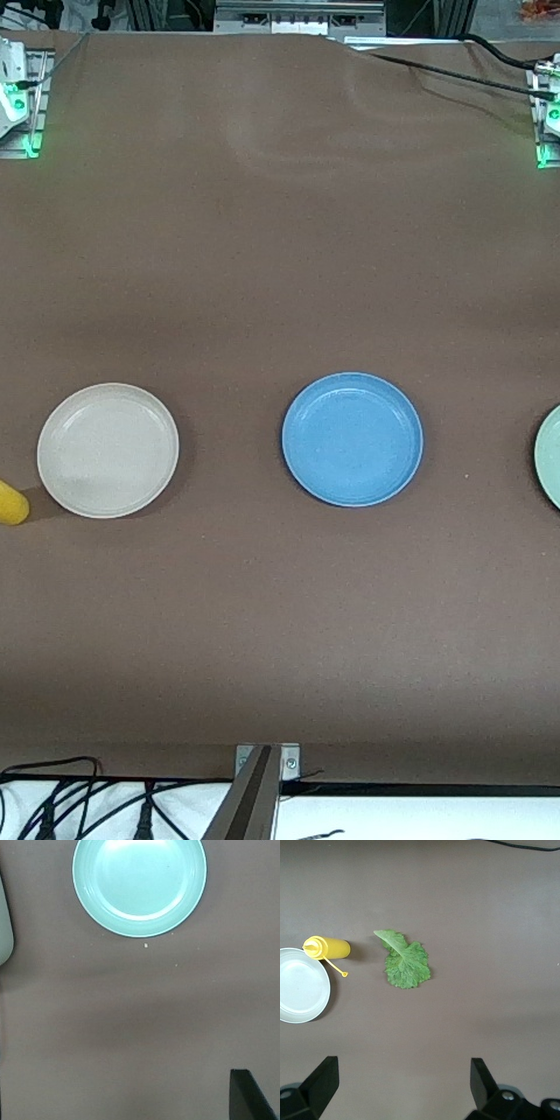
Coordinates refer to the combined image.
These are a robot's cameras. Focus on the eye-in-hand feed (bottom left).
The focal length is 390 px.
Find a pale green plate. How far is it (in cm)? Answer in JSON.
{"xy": [140, 869], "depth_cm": 59.0}
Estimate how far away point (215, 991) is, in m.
0.633
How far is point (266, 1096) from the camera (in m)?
0.665
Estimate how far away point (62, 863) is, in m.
0.598
